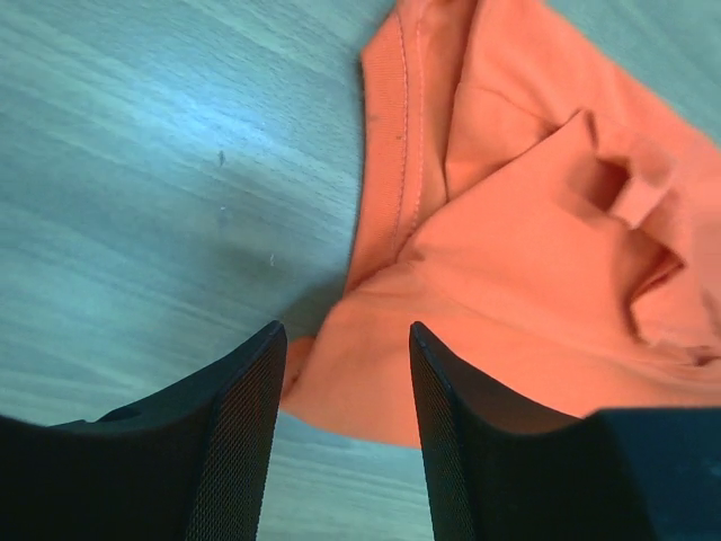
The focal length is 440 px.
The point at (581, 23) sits 22 centimetres from the camera.
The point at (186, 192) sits 18 centimetres from the camera.
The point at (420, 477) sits 24 centimetres from the camera.
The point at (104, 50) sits 16 centimetres from the camera.
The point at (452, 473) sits 8 centimetres from the camera.
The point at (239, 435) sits 9 centimetres from the camera.
